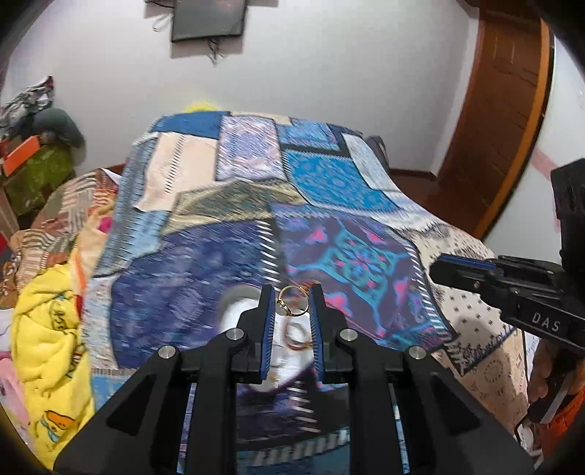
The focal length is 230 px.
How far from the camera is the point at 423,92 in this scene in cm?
130.2

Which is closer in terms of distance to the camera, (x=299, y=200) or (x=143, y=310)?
(x=143, y=310)

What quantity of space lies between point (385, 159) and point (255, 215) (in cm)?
144.6

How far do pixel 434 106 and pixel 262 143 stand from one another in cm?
174.6

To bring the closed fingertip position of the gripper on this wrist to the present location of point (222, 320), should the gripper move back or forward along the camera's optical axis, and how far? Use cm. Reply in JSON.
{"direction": "forward", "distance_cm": 4.5}

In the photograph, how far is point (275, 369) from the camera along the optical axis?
0.157 m

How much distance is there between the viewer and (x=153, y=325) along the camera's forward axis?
0.573 feet

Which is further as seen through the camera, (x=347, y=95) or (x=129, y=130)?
(x=347, y=95)

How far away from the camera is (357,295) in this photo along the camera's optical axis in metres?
0.241

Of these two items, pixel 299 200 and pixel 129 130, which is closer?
pixel 299 200

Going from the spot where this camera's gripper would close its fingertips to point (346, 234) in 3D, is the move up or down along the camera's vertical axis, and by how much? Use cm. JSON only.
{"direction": "up", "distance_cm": 3.7}

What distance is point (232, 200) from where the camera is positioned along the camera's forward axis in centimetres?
35.0

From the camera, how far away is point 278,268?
9.67 inches

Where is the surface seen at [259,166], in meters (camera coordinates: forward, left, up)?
(0.533, 0.086, 0.172)

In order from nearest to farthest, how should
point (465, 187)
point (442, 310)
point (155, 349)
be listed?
1. point (155, 349)
2. point (442, 310)
3. point (465, 187)

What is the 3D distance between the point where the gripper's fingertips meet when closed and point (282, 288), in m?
0.106

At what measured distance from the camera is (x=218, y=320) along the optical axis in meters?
0.174

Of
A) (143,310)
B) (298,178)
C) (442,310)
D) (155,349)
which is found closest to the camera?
(155,349)

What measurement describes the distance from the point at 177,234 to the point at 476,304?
1.353 feet

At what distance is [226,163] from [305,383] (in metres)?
0.500

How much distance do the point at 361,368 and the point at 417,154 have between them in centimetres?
217.0

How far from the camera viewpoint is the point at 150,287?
7.93 inches

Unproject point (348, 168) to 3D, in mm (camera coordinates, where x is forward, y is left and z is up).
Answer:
(618, -160, 193)

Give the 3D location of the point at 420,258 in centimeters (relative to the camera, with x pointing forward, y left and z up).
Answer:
(29.4, -18.7, -3.4)

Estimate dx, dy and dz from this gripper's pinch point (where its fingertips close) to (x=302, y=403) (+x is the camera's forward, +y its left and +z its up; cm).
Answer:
(2.2, -0.8, -10.8)

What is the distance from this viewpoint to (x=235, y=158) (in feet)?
1.756
